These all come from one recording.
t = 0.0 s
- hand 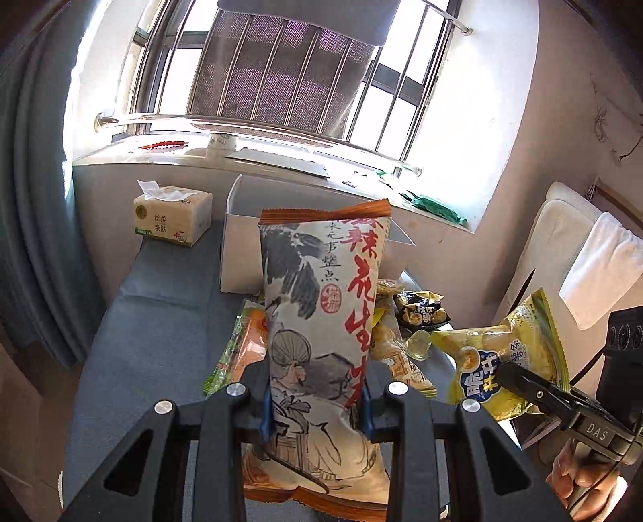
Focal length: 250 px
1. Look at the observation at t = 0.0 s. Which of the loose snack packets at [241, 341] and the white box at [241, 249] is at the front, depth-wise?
loose snack packets
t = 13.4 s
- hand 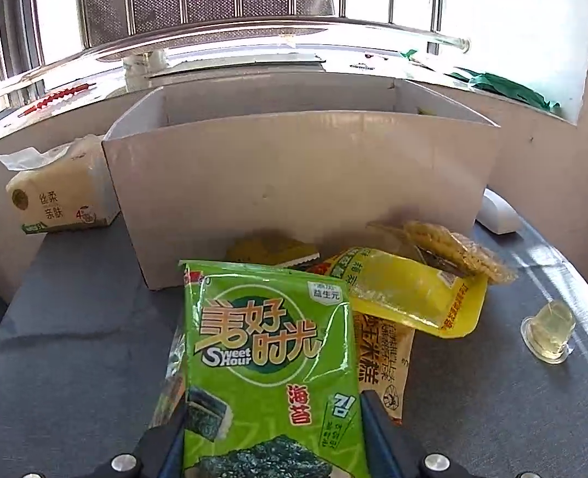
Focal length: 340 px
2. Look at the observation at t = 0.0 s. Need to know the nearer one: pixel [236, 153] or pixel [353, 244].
pixel [353, 244]
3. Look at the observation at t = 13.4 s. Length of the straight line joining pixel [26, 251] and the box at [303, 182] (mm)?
487
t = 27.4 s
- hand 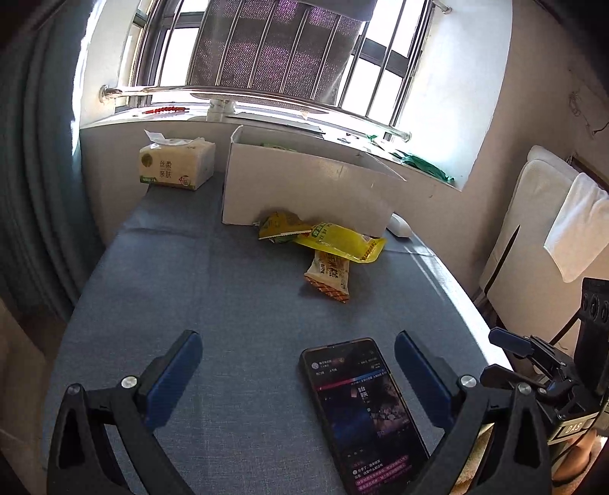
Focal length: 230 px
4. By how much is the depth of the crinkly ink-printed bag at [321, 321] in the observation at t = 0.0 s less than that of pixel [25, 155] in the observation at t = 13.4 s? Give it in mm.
203
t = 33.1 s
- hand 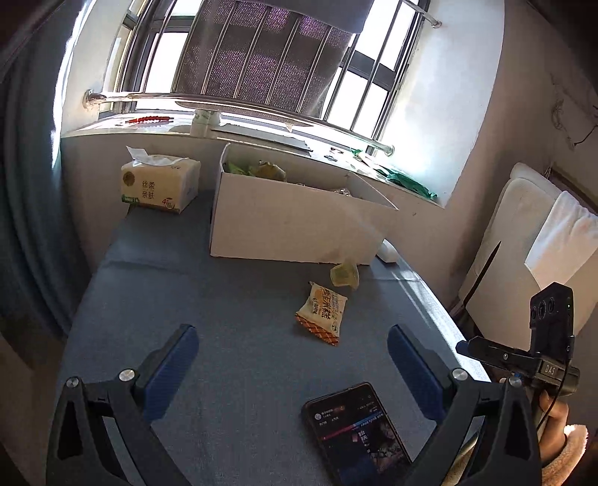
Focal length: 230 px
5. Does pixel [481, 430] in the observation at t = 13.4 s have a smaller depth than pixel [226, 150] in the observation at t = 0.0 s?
yes
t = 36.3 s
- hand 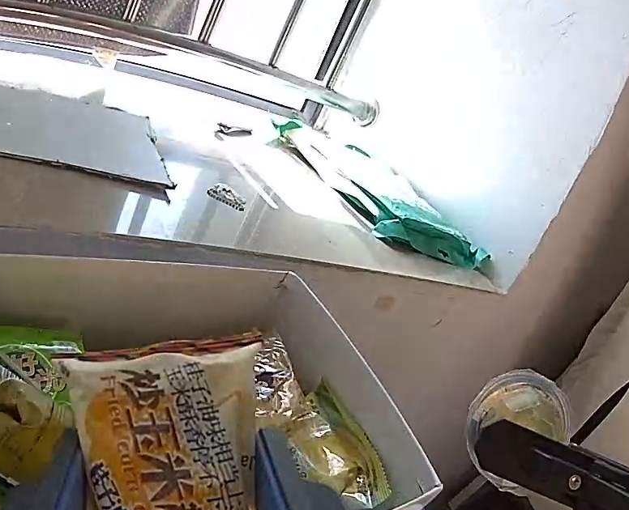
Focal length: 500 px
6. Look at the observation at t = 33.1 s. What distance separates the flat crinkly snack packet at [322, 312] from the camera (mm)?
260
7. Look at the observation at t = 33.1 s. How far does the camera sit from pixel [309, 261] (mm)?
363
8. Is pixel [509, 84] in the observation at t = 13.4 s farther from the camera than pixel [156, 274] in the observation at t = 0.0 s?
yes
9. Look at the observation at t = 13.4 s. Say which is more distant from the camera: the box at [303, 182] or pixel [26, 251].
pixel [26, 251]
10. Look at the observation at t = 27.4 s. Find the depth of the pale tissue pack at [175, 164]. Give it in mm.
352
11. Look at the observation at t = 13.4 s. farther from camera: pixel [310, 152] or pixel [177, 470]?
pixel [310, 152]
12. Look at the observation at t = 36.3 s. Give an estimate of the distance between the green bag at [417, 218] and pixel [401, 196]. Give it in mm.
78
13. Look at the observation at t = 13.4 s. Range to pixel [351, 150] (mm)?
210
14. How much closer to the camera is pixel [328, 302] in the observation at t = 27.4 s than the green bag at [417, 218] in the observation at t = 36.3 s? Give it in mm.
373
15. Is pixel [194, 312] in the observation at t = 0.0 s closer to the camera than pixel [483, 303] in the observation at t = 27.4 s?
yes
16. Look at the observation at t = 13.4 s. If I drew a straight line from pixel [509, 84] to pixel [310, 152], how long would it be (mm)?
556
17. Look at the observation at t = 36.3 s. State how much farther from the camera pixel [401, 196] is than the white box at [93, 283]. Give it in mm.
418
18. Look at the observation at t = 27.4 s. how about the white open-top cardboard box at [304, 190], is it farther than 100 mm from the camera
yes
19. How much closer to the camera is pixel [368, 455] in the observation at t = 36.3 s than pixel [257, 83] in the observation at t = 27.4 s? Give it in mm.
395
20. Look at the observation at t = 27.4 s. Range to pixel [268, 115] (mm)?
849
